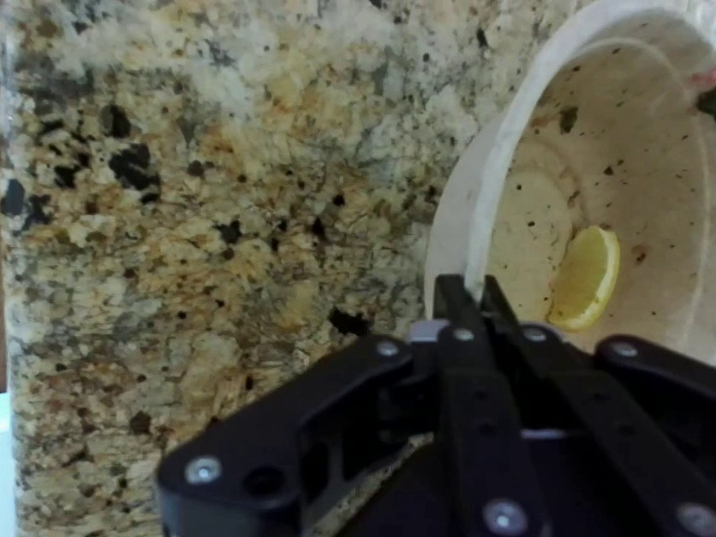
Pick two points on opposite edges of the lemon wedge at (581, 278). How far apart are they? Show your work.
Real size ~ 2.8 cm
Endpoints: (559, 270), (613, 290)
Size in the image = sqrt((613 - 559)**2 + (290 - 270)**2) = 58 px
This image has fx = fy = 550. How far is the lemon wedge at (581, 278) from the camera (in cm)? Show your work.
Depth = focal length * real size / size in the image = 550 * 2.8 / 58 = 26.6 cm
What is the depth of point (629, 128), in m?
0.262
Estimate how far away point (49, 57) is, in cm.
20.7
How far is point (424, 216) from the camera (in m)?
0.314
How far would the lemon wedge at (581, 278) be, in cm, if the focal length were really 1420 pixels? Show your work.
Depth = focal length * real size / size in the image = 1420 * 2.8 / 58 = 68.6 cm
